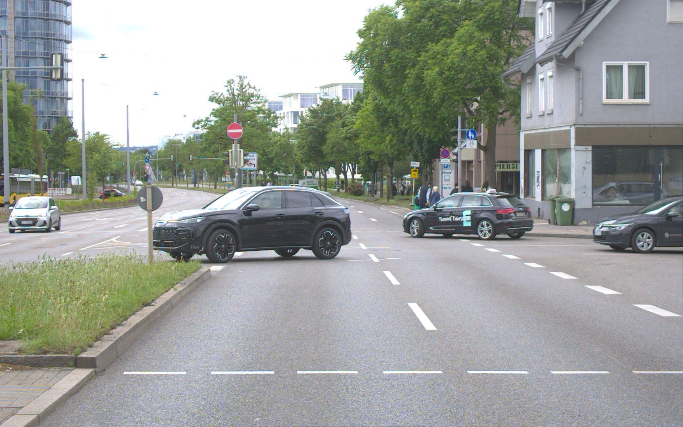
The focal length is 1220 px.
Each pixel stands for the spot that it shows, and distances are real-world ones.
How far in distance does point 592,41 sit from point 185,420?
37018 millimetres

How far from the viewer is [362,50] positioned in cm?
6340

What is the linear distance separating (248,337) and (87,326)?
2.10 meters

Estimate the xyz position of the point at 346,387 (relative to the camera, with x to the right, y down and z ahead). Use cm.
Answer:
(6, 137, 946)

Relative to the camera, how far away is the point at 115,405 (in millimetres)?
8608

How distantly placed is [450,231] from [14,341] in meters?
27.5

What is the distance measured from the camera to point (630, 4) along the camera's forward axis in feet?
143

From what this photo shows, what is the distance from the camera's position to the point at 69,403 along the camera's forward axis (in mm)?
8519

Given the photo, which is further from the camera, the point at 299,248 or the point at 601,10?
the point at 601,10

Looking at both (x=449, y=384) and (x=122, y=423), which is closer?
(x=122, y=423)

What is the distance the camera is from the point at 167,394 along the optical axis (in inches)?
360

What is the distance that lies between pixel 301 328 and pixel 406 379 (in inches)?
138

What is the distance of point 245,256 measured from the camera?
24.7 meters

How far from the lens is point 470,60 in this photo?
57660mm

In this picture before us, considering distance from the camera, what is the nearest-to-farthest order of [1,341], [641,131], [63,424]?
1. [63,424]
2. [1,341]
3. [641,131]

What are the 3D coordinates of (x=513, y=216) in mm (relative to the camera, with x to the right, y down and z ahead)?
(5138, 201, 35885)

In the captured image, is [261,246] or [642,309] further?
[261,246]

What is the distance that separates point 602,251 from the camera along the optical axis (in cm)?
3051

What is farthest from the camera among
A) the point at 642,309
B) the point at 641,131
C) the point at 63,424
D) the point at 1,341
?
the point at 641,131

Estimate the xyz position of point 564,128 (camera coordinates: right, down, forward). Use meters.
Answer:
(8.81, -3.15, 47.65)

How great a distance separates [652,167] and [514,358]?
40880 mm

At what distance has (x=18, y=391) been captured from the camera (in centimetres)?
881

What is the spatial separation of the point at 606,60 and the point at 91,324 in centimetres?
3528
